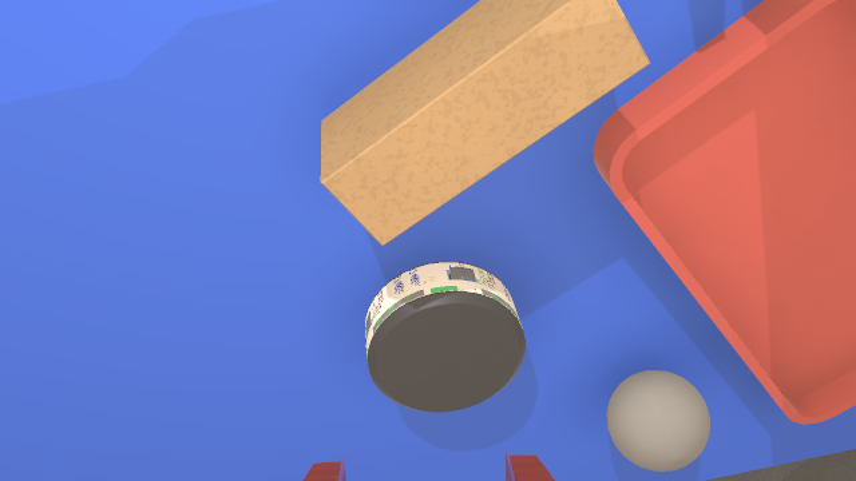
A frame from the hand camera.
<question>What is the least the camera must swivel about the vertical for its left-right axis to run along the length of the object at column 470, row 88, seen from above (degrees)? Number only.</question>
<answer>36</answer>
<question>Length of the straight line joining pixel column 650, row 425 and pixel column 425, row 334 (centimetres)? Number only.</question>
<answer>14.5</answer>
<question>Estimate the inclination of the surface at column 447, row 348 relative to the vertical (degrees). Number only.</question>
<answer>90</answer>
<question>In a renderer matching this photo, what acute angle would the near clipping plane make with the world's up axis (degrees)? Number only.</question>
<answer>56</answer>
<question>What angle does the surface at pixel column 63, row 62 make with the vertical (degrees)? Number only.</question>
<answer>90</answer>
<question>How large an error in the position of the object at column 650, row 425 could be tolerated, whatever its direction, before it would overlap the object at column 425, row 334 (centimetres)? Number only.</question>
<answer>7.4</answer>
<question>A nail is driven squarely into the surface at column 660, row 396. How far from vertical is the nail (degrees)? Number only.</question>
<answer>77</answer>
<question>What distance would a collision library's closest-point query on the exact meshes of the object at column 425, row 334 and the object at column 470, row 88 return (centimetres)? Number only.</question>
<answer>5.6</answer>
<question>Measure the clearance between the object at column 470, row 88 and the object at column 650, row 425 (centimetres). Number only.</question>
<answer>19.6</answer>
